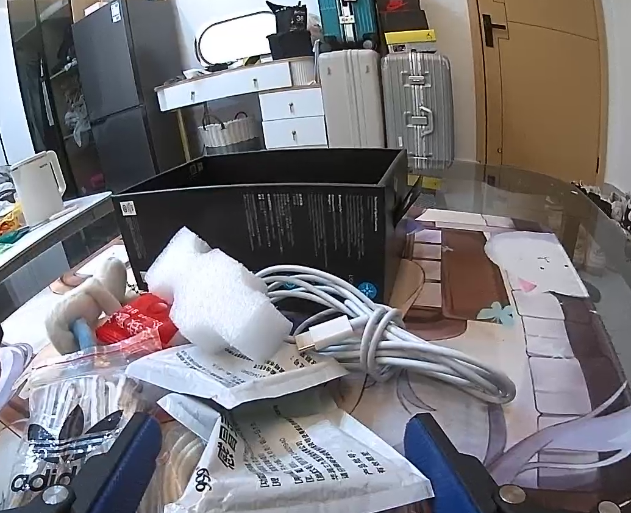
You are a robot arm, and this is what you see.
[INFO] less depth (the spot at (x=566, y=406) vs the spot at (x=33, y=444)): spot at (x=33, y=444)
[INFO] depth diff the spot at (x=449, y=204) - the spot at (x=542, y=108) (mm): -1532
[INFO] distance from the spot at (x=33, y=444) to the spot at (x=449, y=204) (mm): 418
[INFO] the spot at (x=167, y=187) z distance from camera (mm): 278
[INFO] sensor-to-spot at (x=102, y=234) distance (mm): 417
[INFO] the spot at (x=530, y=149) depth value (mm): 2083
